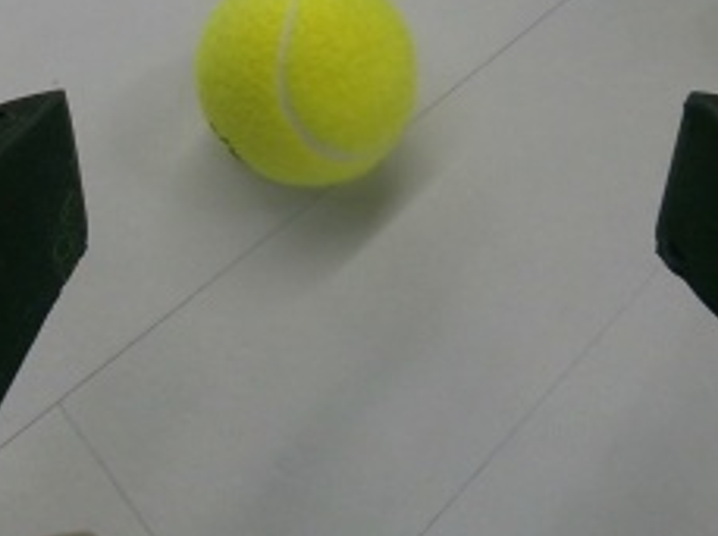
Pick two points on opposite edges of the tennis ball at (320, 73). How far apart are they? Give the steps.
Actual span ≈ 6.3 cm
Edge pixels: (195, 73), (415, 73)
Span in pixels = 415 - 195 = 220 px
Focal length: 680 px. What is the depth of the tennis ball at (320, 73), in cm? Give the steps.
Distance from the camera = focal length × actual span / span in pixels = 680 × 6.3 / 220 = 19.5 cm
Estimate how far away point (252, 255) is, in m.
0.214
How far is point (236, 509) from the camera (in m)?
0.178
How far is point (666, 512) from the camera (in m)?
0.181
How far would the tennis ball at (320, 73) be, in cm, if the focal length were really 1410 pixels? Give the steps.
Distance from the camera = focal length × actual span / span in pixels = 1410 × 6.3 / 220 = 40.4 cm
